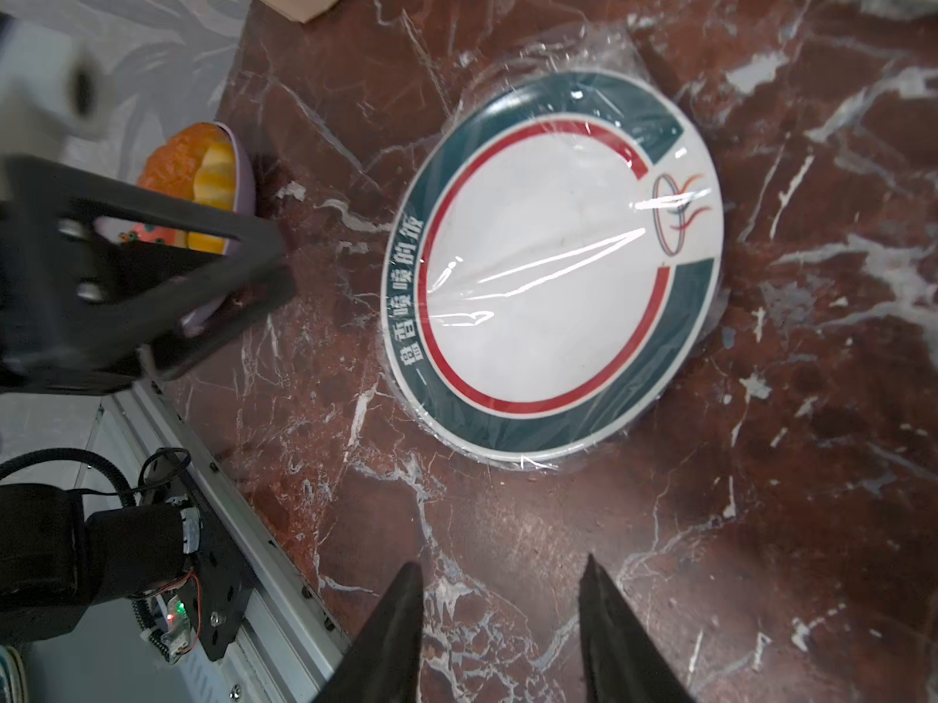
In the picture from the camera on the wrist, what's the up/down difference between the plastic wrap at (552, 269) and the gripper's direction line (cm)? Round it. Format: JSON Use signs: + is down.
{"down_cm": -3}

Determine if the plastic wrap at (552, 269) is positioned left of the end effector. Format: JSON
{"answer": false}

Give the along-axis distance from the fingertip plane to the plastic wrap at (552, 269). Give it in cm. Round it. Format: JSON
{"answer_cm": 14}

